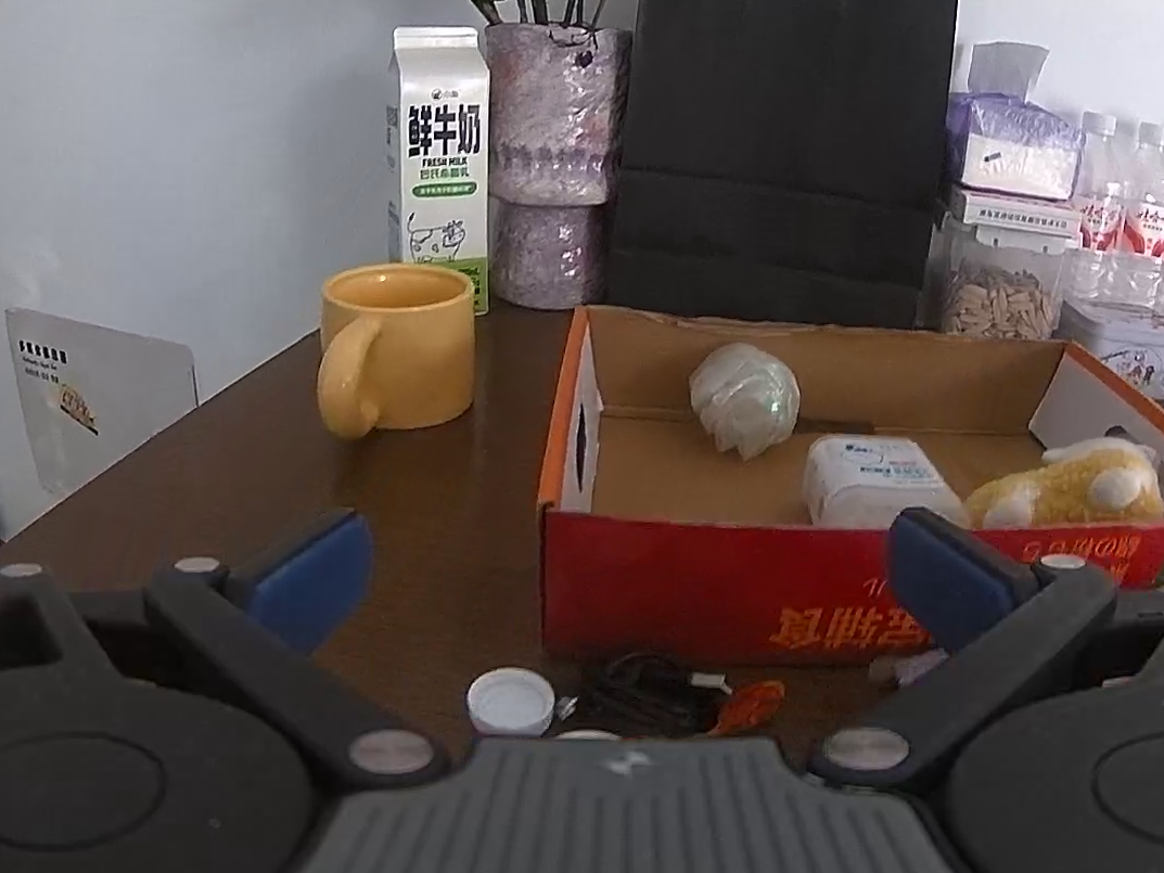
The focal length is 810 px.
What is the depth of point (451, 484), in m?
0.409
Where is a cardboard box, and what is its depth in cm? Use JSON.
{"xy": [680, 549], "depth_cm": 26.8}
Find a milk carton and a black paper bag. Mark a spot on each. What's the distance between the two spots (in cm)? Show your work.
Milk carton: pixel (439, 113), depth: about 59.6 cm
Black paper bag: pixel (789, 74), depth: about 59.9 cm
Difference in the image plane: about 27.0 cm
Depth difference = 59.9 - 59.6 = 0.3 cm
Distance = sqrt(difference in the image plane^2 + depth difference^2) = sqrt(27.0^2 + 0.3^2) = 27.0 cm
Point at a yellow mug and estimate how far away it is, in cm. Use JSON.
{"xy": [397, 323], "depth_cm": 43.7}
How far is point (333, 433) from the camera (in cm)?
41.4
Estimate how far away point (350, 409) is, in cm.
40.7
